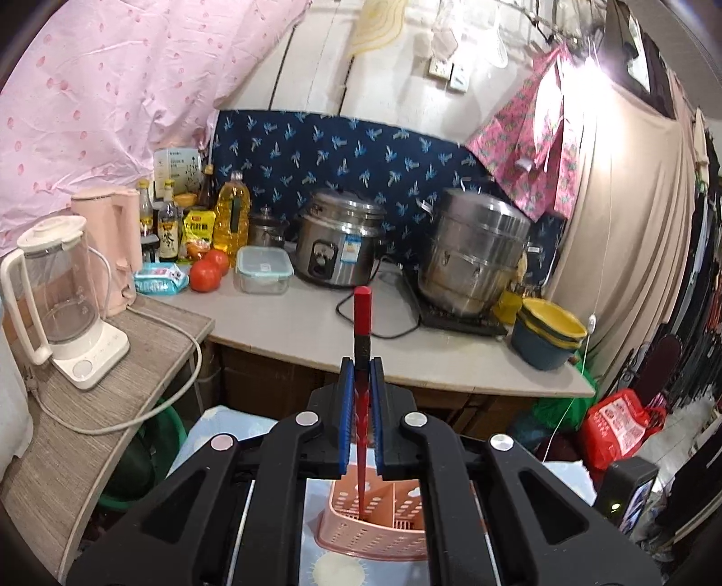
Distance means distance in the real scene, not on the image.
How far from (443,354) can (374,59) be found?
1112mm

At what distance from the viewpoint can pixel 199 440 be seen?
1.044 ft

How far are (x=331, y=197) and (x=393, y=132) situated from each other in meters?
0.389

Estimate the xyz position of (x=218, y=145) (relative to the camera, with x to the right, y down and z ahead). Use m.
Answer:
(-0.570, -0.583, 0.886)

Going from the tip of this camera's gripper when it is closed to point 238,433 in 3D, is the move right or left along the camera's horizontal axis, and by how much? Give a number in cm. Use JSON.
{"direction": "left", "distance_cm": 19.1}

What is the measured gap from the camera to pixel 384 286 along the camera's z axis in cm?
92.4

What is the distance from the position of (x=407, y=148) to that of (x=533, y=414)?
1053 millimetres

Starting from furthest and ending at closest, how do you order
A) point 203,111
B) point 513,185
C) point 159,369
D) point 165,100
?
1. point 513,185
2. point 203,111
3. point 165,100
4. point 159,369

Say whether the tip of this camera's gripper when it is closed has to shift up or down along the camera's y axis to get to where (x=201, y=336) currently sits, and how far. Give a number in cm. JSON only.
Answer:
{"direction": "down", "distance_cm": 5.0}

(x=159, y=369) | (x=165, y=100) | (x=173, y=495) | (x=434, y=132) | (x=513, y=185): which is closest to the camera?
(x=173, y=495)

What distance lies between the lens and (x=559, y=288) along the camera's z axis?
3.154 ft

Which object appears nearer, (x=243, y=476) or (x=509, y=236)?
(x=243, y=476)

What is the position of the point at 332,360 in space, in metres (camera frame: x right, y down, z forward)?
(-0.057, 0.136, 0.537)

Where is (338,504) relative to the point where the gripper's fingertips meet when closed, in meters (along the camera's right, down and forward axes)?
(-0.028, 0.223, 0.133)

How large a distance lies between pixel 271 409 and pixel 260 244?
530mm

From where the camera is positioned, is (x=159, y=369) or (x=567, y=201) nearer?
(x=159, y=369)

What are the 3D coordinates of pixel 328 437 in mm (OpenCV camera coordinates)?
(-10, 43, 73)

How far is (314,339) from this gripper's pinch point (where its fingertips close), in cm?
47.1

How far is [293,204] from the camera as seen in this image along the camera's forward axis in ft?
3.325

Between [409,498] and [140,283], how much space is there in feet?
2.287

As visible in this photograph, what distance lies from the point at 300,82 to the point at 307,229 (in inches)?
27.07

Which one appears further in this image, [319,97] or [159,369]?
[319,97]

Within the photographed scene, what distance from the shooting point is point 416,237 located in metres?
1.062

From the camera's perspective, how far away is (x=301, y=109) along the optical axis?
91.6 centimetres

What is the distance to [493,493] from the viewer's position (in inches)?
1.92

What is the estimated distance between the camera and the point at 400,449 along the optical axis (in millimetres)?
68

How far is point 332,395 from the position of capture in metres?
0.094
